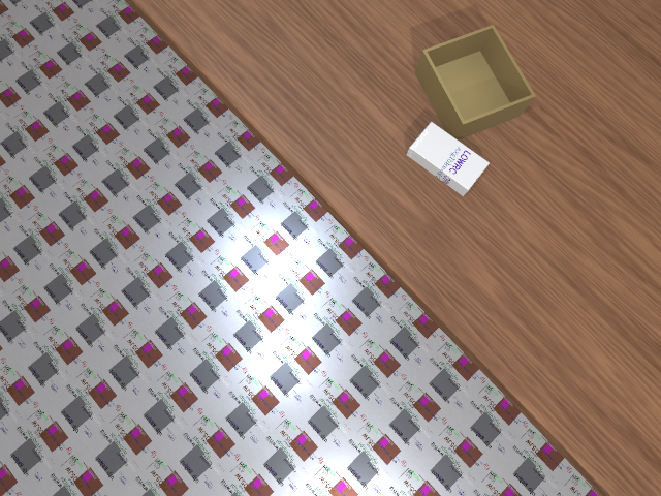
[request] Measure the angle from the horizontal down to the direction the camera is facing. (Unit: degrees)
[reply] 76
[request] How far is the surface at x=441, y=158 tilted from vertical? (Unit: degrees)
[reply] 90
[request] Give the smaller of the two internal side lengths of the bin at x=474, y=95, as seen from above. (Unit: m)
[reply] 0.075
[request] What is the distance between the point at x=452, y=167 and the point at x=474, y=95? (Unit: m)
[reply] 0.098
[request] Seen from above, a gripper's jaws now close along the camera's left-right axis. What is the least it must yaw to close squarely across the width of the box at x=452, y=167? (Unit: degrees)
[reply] 56
